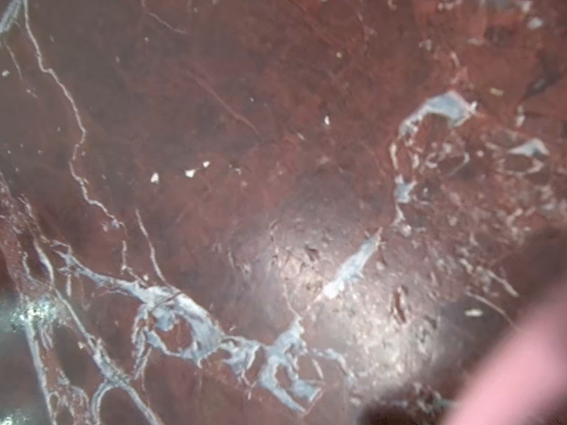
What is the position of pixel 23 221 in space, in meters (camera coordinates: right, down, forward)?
(-0.099, 0.004, 0.179)

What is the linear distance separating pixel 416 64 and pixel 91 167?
0.385 ft

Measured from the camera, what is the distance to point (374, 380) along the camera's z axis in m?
0.093

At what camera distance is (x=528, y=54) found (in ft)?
0.239

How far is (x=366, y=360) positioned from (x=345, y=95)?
62 millimetres

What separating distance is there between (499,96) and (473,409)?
64mm

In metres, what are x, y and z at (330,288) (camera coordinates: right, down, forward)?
(0.013, 0.018, 0.100)

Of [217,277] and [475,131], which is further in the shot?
[217,277]

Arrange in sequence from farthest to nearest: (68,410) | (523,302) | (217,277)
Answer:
(68,410) → (217,277) → (523,302)

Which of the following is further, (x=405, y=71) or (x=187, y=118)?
(x=187, y=118)

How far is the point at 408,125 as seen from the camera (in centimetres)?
8.8

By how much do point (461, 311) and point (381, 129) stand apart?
0.044 meters

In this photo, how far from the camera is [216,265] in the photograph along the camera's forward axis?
12.2 cm

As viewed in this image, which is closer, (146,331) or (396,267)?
(396,267)

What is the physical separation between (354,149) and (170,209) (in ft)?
0.212

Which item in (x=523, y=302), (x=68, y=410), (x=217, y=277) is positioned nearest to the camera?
(x=523, y=302)

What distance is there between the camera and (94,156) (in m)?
0.152

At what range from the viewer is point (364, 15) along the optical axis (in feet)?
0.307

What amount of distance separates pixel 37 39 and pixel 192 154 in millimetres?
86

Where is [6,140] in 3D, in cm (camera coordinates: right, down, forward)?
(-10.7, -2.6, 18.4)

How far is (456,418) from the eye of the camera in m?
0.082

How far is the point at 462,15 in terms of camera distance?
3.16 inches

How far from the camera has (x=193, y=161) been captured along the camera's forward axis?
0.414ft
